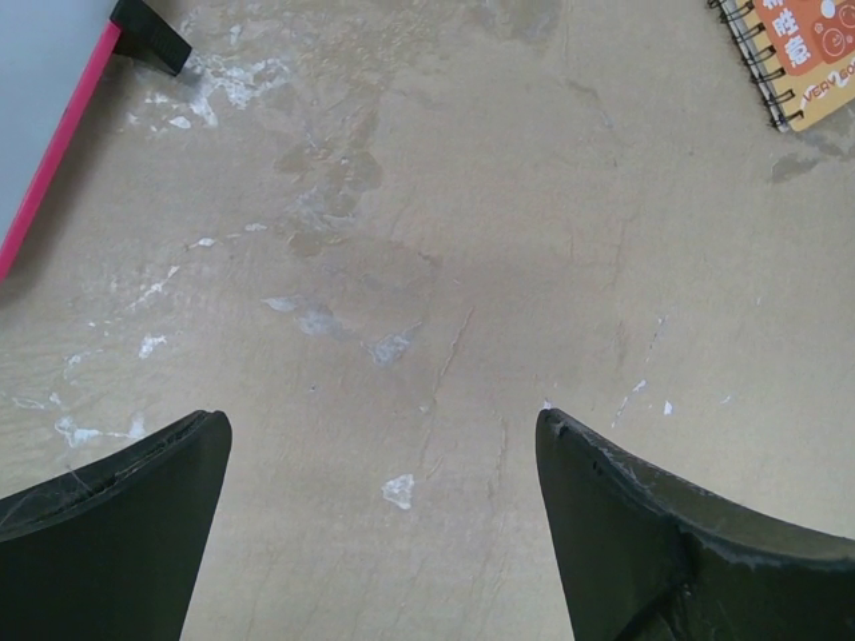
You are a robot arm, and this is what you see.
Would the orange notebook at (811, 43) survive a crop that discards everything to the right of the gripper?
no
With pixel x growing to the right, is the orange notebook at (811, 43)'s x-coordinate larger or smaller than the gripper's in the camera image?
larger
